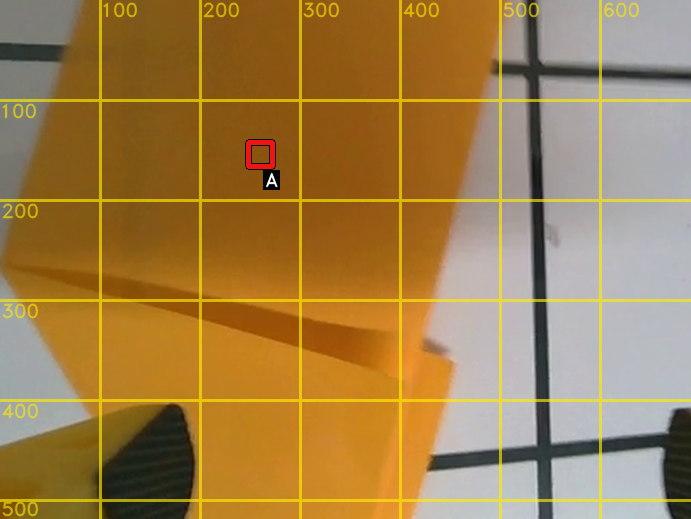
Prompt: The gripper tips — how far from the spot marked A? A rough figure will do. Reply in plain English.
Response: Something like 0.09 m.

